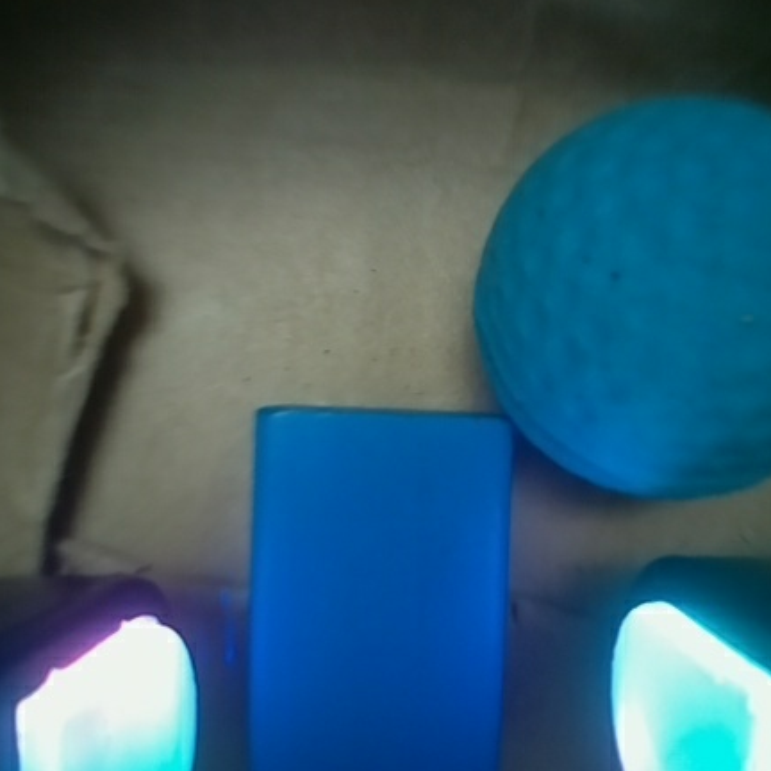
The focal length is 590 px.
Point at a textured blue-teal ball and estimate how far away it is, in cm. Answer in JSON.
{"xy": [682, 293], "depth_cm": 5.0}
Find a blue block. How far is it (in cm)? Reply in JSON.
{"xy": [379, 596], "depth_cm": 6.5}
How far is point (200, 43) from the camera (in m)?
0.08
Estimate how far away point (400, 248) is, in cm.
7.8
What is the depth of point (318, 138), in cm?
7.7
